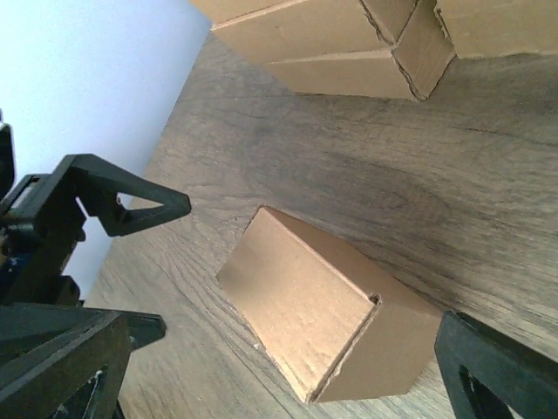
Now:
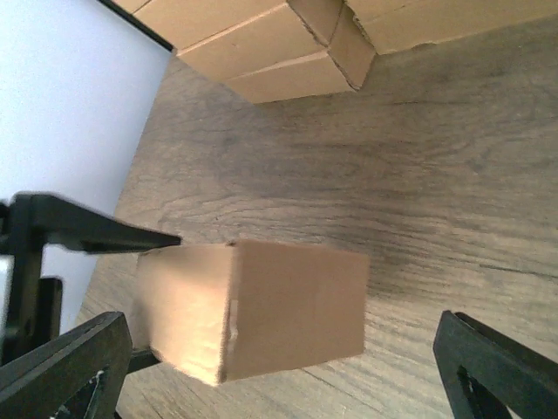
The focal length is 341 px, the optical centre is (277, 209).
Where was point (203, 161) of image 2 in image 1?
[231, 148]
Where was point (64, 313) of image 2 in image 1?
[82, 275]
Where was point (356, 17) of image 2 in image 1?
[438, 8]
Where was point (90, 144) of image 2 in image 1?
[122, 107]
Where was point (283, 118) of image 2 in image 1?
[326, 117]
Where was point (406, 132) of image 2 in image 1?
[477, 171]
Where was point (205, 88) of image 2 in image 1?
[245, 62]
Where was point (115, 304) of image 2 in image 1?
[127, 281]
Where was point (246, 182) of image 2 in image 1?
[272, 185]
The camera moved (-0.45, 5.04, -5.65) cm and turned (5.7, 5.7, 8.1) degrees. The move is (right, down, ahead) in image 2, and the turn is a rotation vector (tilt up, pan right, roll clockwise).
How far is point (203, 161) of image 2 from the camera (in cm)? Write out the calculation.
Match in image 1: (231, 148)
Lens distortion: small
Without the rotation = (231, 148) rotated by (-5.7, -5.7, -8.1) degrees = (191, 191)
Disparity in y = 191 − 161 = 30 px
Pixels from centre = 191 − 209 = -18 px
Depth = (focal length × move down − pixels from centre × move ahead) / disparity = (341 × 5.04 − (-18) × (-5.65)) / 30 = (1718.64 − 101.7) / 30 = 1616.94 / 30 = 53.9 cm
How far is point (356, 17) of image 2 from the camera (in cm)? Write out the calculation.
Match in image 1: (438, 8)
Lens distortion: small
Without the rotation = (438, 8) rotated by (-5.7, -5.7, -8.1) degrees = (367, 41)
Disparity in y = 41 − 17 = 24 px
Pixels from centre = 41 − 209 = -168 px
Depth = (focal length × move down − pixels from centre × move ahead) / disparity = (341 × 5.04 − (-168) × (-5.65)) / 24 = (1718.64 − 949.2) / 24 = 769.44 / 24 = 32.1 cm
